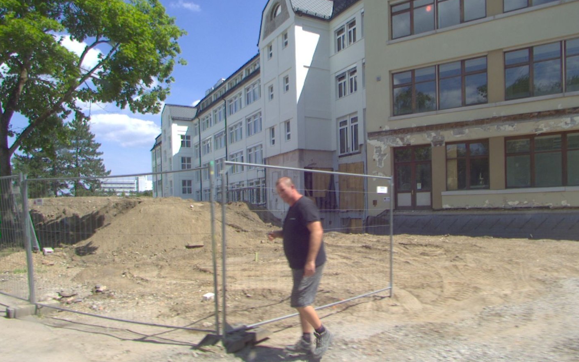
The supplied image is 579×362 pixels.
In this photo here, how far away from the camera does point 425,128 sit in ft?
72.3

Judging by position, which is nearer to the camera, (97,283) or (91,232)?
(97,283)

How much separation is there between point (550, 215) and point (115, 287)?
19086 millimetres

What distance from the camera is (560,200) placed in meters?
18.3

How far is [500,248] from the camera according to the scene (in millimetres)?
12619

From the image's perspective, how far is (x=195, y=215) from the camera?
16174 mm

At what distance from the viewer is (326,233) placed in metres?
3.86

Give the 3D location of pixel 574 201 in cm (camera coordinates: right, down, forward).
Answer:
(1322, 91, 1797)

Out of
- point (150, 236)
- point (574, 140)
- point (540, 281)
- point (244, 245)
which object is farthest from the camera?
point (574, 140)

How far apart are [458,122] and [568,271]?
13443 millimetres

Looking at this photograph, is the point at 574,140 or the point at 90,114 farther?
the point at 574,140

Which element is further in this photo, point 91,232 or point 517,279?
point 91,232

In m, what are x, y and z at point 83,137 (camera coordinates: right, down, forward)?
(-33.62, -6.66, 68.66)

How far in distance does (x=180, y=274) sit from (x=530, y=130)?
17875 mm

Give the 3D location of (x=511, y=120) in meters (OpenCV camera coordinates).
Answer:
(11.10, -2.91, 19.80)

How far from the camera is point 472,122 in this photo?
20730mm

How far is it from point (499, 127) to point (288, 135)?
793 inches

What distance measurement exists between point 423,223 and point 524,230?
16.2ft

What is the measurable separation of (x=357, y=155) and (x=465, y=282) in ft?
85.9

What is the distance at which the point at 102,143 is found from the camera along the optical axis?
7138cm

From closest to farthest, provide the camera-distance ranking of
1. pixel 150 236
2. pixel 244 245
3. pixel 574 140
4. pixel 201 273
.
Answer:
1. pixel 201 273
2. pixel 150 236
3. pixel 244 245
4. pixel 574 140

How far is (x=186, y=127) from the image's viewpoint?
75.6 m

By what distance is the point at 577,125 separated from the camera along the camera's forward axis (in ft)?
59.3
